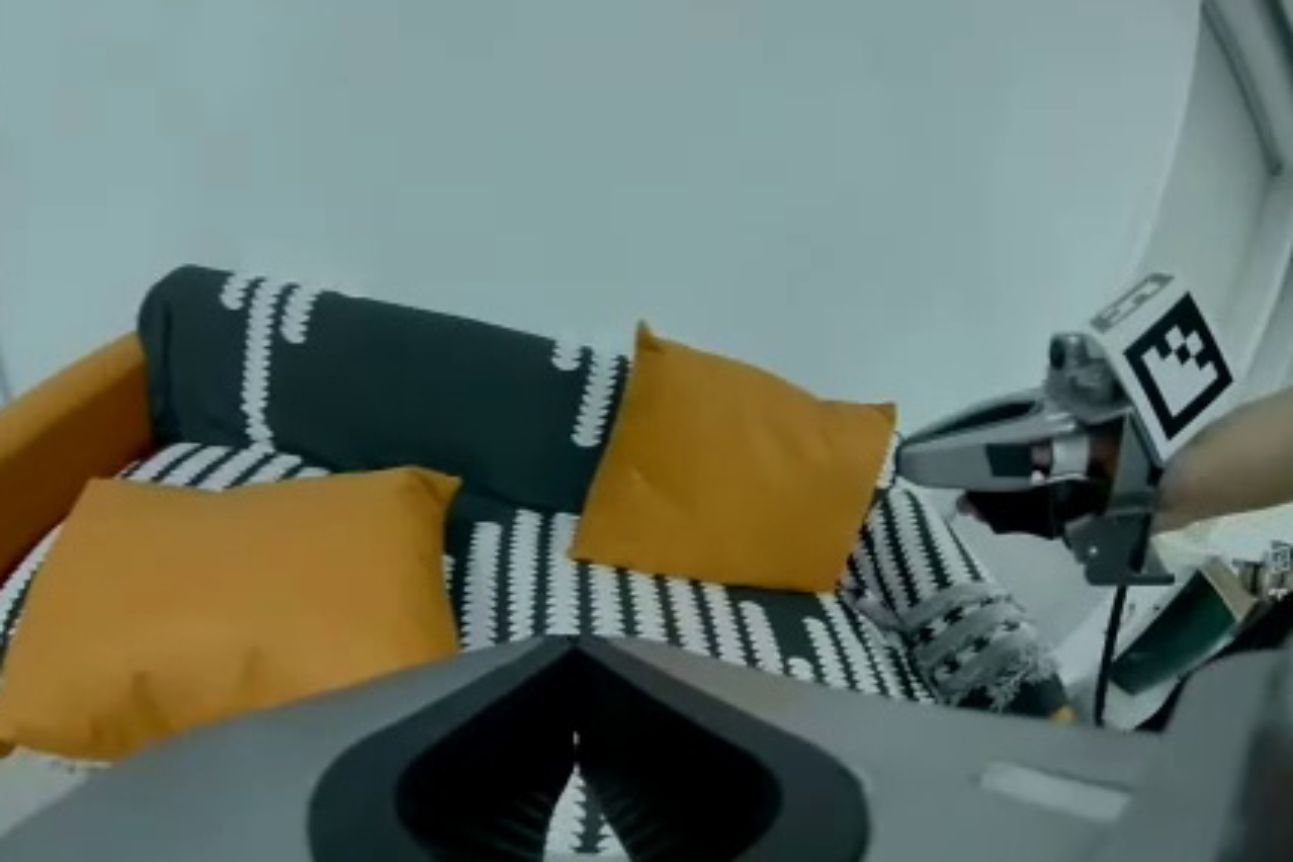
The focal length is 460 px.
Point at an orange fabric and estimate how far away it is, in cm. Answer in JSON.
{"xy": [729, 475], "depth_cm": 72.0}
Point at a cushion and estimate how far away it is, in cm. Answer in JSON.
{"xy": [326, 377], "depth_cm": 70.9}
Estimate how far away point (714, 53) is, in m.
0.587
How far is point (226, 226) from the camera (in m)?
0.653
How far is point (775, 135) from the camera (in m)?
0.652
